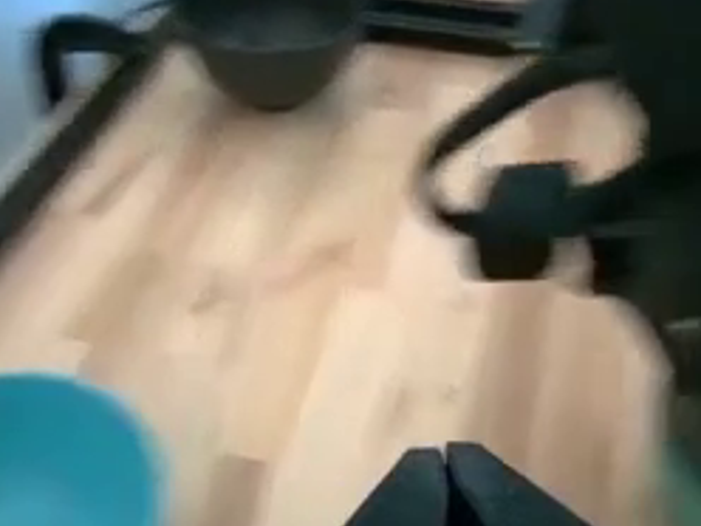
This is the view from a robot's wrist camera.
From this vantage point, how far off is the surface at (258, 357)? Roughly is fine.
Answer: about 54 centimeters
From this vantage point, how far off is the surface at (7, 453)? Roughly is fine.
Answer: about 43 centimeters
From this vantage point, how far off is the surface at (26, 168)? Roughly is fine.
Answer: about 65 centimeters
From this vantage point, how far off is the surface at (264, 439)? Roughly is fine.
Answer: about 49 centimeters
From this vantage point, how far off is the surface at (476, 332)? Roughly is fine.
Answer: about 56 centimeters
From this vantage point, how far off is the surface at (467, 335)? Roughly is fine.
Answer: about 56 centimeters
